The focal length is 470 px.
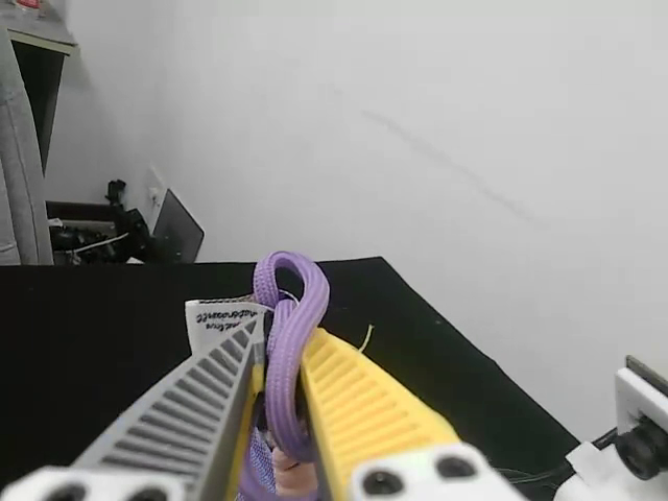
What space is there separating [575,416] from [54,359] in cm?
66.4

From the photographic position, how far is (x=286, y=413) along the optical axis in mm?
109

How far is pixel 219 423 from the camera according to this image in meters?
0.091

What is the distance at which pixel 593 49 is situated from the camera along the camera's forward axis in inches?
24.91

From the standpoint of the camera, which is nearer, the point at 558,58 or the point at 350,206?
the point at 558,58

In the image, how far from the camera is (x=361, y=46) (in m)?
0.904

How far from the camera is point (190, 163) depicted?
1407mm

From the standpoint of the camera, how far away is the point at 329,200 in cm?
99.4

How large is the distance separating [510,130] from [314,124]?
431mm

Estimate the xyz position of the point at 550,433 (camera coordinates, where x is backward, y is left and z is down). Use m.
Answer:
(-0.660, -0.322, 0.262)

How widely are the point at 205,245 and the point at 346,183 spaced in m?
0.577

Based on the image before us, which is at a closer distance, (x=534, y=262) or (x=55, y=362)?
(x=55, y=362)

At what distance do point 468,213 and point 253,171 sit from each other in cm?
59.7

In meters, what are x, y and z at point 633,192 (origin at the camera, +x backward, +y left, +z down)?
(-0.605, -0.400, -0.068)

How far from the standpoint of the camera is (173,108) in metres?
1.464

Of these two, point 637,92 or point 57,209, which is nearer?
point 637,92

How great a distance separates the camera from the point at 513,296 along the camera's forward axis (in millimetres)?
721
